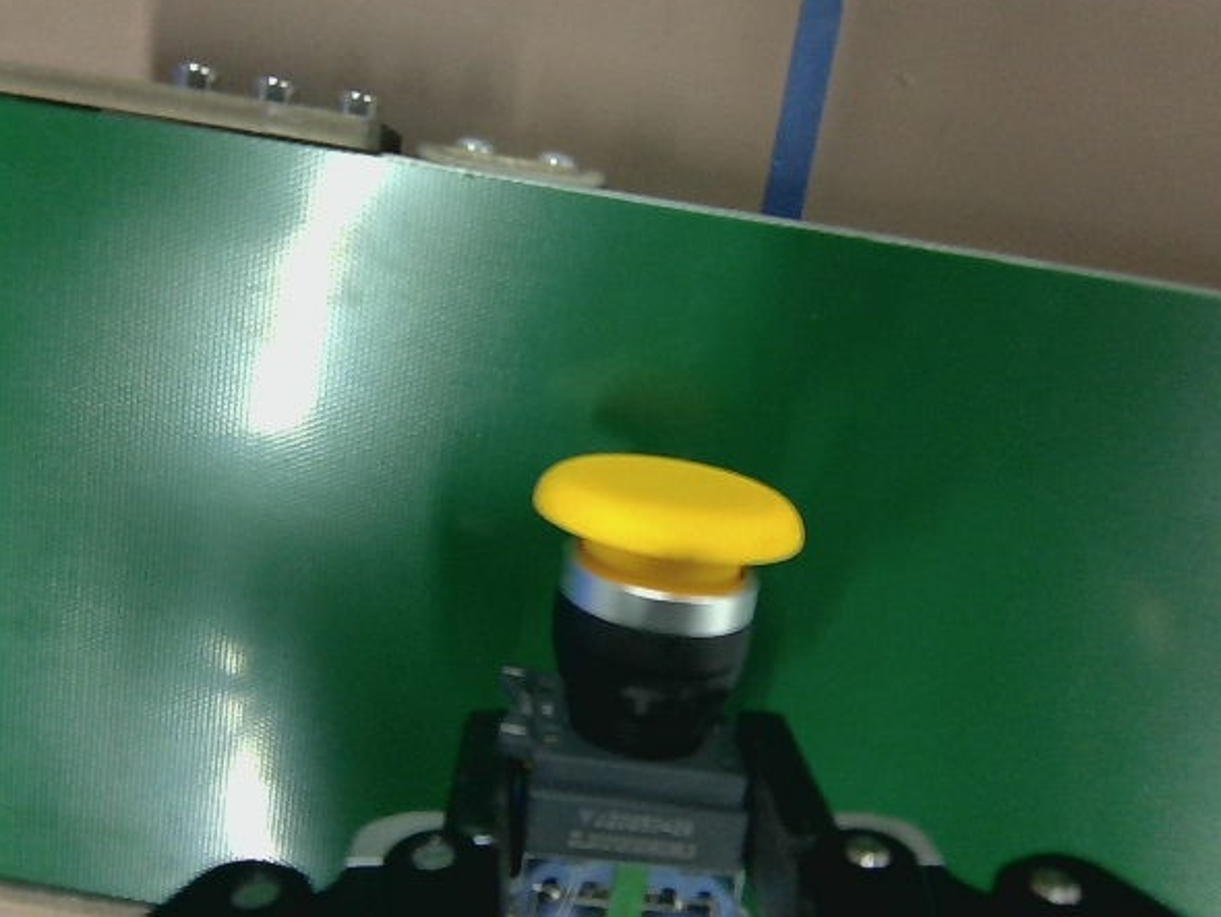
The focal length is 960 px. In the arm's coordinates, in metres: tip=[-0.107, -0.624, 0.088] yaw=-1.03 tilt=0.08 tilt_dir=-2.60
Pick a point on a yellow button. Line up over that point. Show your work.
Yellow button: pixel (667, 512)
Spot straight below the gripper: (638, 767)
Offset right in the picture ≈ 0.003 m
Offset up in the picture ≈ 0.048 m
Picture right, in the arm's axes = (cos(yaw), sin(yaw)) = (cos(-1.03), sin(-1.03)) = (0.515, -0.857)
Picture up, in the arm's axes = (-sin(yaw), cos(yaw)) = (0.857, 0.515)
Move = offset right × picture right + offset up × picture up = 0.003 × (0.515, -0.857) + 0.048 × (0.857, 0.515) = (0.043, 0.022) m
Goal = tip + move = (-0.107, -0.624) + (0.043, 0.022) = (-0.064, -0.602) m
Distance to move = √(0.043² + 0.022²) = 0.048 m
Lined up already (within 0.02 m)? 0.048 ≥ 0.02, so no
